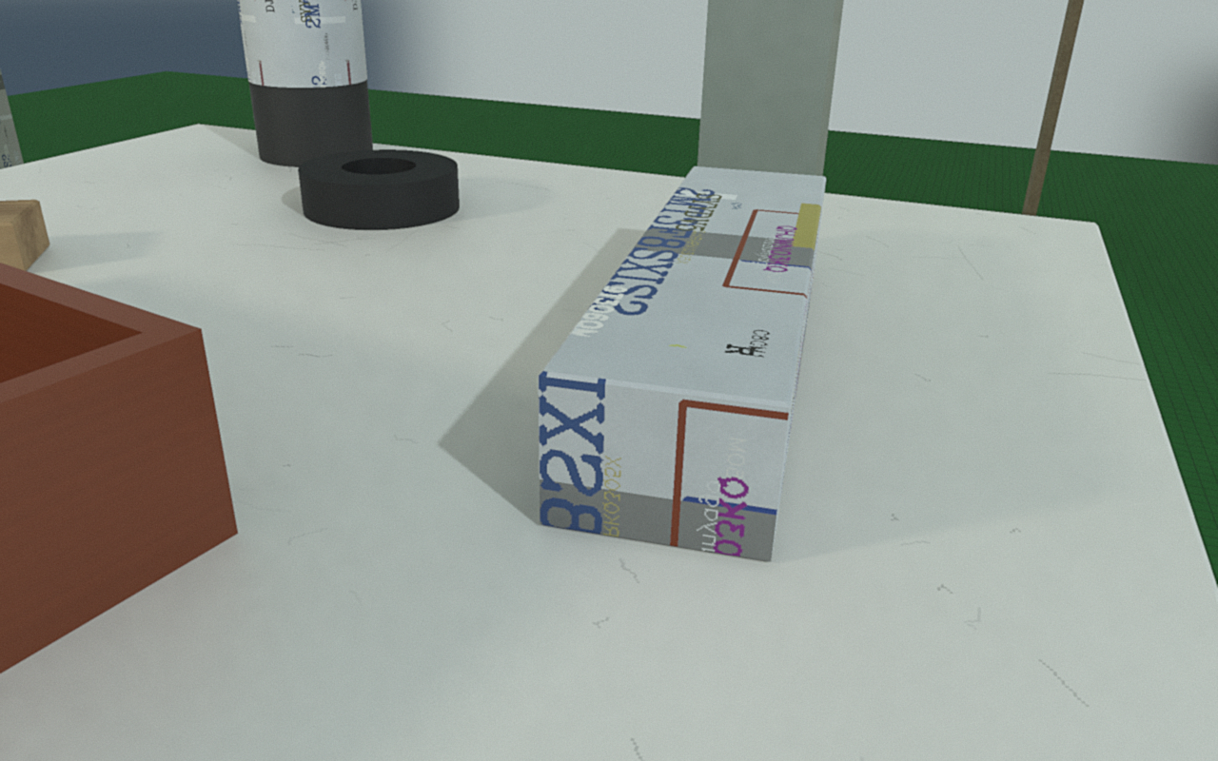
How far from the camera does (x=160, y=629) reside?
0.549 feet

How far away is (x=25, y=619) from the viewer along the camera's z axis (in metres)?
0.158

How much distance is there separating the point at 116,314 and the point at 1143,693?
0.647ft

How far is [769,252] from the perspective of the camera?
255 millimetres

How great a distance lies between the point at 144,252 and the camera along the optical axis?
1.169 ft

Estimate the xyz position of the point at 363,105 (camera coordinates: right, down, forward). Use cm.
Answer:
(-13.0, -14.5, 49.4)

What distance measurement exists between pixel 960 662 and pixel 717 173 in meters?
0.214

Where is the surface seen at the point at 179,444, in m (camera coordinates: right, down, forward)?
(-0.081, 0.012, 0.176)

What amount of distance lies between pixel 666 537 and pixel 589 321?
0.050 metres

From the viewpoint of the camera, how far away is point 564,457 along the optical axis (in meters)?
0.190

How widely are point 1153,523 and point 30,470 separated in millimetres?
220

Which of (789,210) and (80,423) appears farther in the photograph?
(789,210)

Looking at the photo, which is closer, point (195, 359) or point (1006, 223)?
point (195, 359)

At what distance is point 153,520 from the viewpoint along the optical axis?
17.5 cm

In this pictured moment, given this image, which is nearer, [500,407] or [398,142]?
[500,407]

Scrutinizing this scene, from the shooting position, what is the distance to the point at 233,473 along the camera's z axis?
0.706 ft

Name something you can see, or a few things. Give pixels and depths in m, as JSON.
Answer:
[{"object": "box", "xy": [687, 372], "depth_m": 0.184}]

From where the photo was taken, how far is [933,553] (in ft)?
0.635
